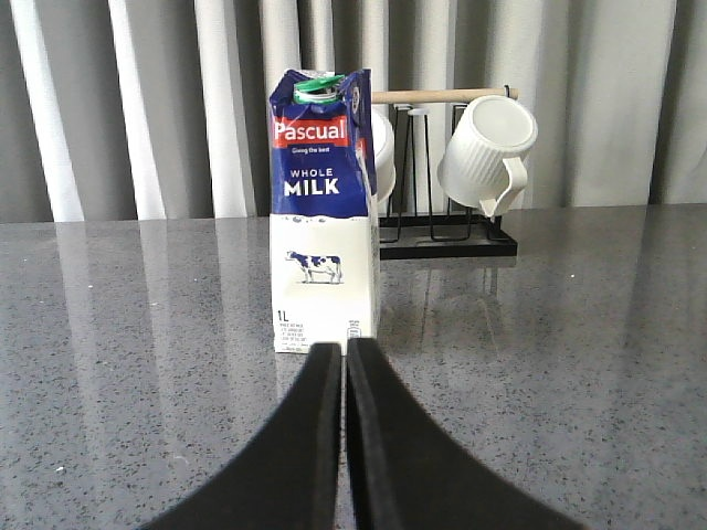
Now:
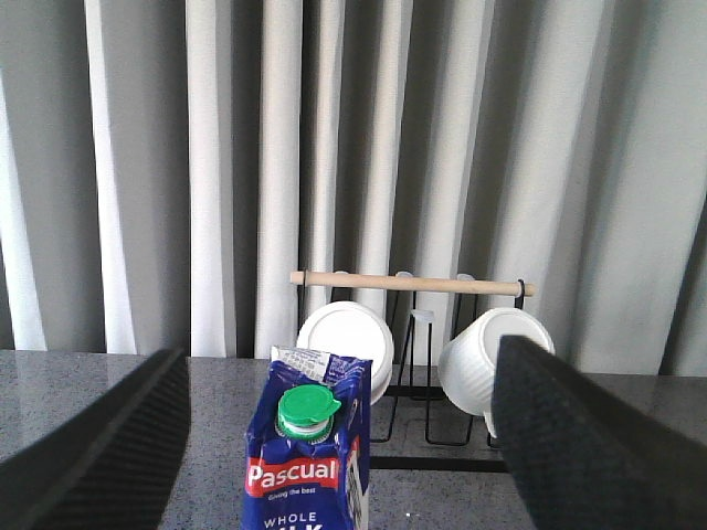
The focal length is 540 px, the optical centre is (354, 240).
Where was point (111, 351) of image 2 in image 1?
[142, 218]
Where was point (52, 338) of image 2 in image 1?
[88, 208]
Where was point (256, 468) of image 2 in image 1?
[280, 124]
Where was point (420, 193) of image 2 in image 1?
[410, 39]
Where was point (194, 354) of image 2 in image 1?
[219, 216]
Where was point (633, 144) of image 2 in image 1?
out of view
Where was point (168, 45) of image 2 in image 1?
out of view
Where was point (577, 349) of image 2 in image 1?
[570, 187]
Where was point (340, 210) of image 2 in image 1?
[338, 59]
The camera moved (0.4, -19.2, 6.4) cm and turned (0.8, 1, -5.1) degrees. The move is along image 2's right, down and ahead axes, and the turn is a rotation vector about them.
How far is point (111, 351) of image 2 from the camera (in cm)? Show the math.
Same point in image 1: (142, 218)
Lens distortion: small
With the camera's turn undone = (142, 218) rotated by (-0.8, -1, 5.1) degrees = (134, 206)
Disparity in y = 206 − 351 = -145 px
Pixels from centre = 206 − 240 = -34 px
Depth = (focal length × move down − pixels from centre × move ahead) ÷ disparity = (540 × (-19.2) − (-34) × 6.4) ÷ (-145) = (-10368 − (-217.6)) ÷ (-145) = -10150.4 ÷ (-145) = 70.0 cm
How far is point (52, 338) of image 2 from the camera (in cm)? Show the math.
Same point in image 1: (88, 208)
Lens distortion: small
With the camera's turn undone = (88, 208) rotated by (-0.8, -1, 5.1) degrees = (80, 191)
Disparity in y = 191 − 338 = -147 px
Pixels from centre = 191 − 240 = -49 px
Depth = (focal length × move down − pixels from centre × move ahead) ÷ disparity = (540 × (-19.2) − (-49) × 6.4) ÷ (-147) = (-10368 − (-313.6)) ÷ (-147) = -10054.4 ÷ (-147) = 68.4 cm
